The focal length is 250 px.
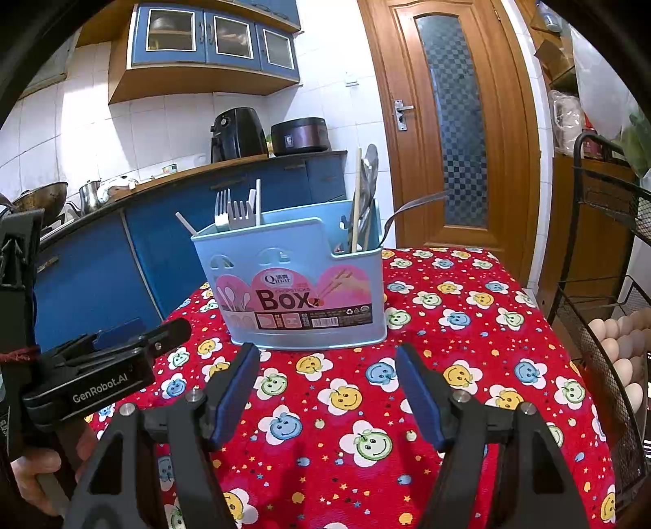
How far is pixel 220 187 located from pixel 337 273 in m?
0.680

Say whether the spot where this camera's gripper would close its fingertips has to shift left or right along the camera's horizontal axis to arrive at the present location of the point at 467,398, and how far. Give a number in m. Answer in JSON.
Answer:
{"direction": "right", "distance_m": 0.048}

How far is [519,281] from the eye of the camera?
1.167 metres

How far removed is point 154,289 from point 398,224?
1.290m

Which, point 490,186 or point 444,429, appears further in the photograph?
point 490,186

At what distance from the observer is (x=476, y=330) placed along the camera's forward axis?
242mm

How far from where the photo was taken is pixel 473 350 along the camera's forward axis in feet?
0.713

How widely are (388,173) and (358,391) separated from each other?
1.374 m

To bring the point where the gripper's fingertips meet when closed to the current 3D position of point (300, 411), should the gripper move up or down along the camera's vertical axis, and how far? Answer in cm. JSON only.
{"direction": "down", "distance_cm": 7.5}

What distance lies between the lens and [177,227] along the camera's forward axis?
614 millimetres

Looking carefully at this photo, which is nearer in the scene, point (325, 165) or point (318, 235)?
point (318, 235)

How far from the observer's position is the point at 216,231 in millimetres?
281

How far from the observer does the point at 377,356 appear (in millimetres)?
242

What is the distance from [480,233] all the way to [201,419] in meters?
1.480

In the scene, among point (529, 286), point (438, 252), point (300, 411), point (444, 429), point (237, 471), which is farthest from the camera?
point (529, 286)

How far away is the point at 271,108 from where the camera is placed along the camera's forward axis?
4.633 feet

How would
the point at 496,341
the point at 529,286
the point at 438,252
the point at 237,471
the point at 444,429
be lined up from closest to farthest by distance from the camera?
the point at 444,429 < the point at 237,471 < the point at 496,341 < the point at 438,252 < the point at 529,286

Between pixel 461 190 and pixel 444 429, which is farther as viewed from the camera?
pixel 461 190

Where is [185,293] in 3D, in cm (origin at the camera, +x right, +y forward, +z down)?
(-42.5, 66.8, 3.1)

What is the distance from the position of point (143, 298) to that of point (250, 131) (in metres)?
0.864

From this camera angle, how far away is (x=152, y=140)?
32.87 inches

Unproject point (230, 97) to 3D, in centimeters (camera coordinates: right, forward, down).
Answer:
(-59.5, 114.2, -114.9)

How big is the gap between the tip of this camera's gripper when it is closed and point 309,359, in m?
0.134

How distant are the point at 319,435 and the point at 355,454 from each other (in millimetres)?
34

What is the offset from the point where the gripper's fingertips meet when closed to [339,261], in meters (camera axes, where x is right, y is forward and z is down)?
(0.010, 0.088, -0.055)

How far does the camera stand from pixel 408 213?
1356mm

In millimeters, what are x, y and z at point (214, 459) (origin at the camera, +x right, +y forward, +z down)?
(-92, 153, 146)
